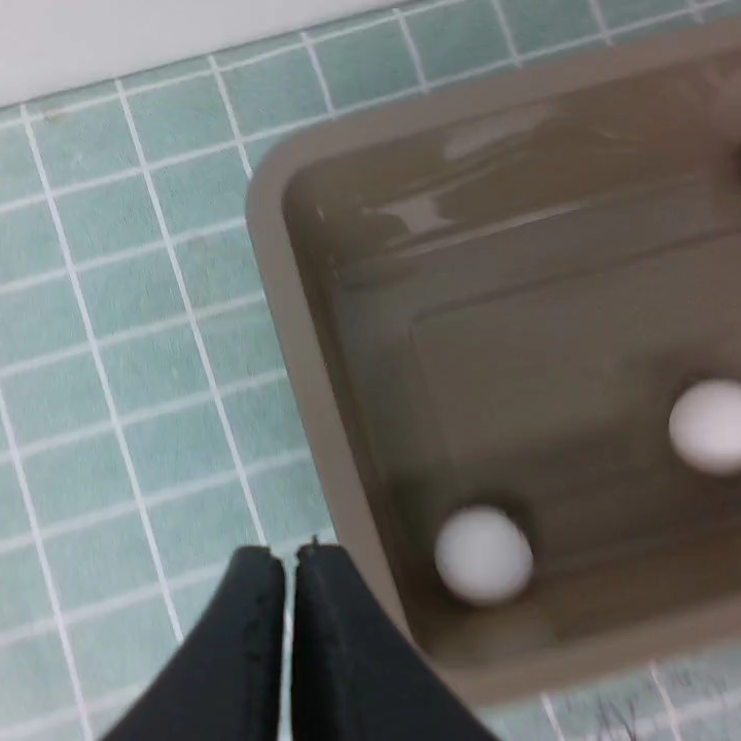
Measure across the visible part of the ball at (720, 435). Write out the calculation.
True span ≈ 4.0 cm
Opposite edges: (720, 380), (720, 475)
Span in the image = 475 − 380 = 95 px
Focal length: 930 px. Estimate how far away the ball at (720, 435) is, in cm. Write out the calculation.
Distance from the camera = focal length × true span / span in the image = 930 × 4.0 / 95 = 39.2 cm
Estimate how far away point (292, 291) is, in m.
0.343
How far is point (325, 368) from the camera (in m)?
0.339
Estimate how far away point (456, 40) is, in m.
0.461
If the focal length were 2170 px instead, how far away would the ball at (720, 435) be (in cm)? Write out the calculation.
Distance from the camera = focal length × true span / span in the image = 2170 × 4.0 / 95 = 91.4 cm
